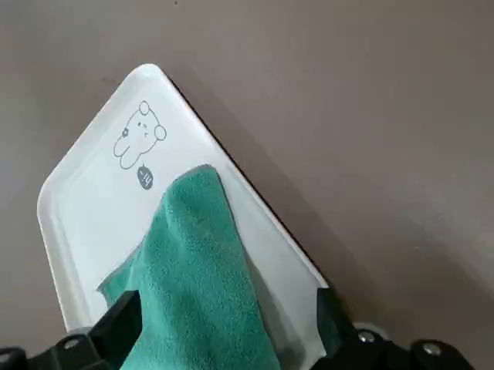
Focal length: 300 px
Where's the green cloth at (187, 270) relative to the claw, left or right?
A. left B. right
A
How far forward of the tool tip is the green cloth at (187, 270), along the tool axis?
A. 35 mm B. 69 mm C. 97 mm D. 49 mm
A
